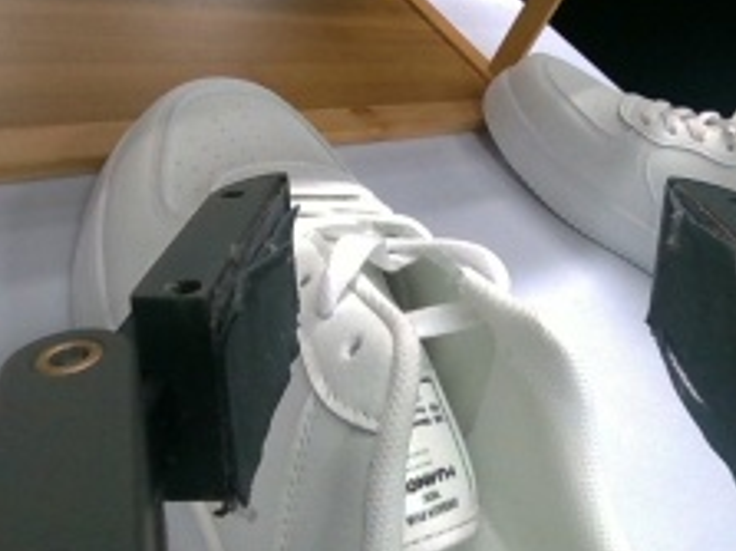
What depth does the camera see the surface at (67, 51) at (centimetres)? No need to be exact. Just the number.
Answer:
34
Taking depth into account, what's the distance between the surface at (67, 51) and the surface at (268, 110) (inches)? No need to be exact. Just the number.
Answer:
5
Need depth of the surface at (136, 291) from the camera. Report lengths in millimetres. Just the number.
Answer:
78
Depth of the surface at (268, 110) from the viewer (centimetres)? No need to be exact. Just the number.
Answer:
27
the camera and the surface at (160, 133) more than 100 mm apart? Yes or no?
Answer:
yes
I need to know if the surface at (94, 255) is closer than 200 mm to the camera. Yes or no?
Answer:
no
